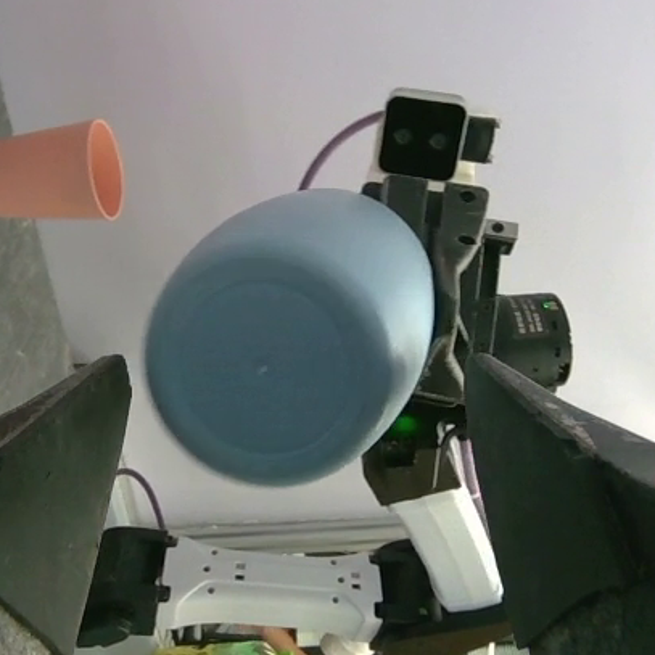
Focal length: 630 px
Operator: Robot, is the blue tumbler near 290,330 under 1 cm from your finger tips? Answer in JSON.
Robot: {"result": false}
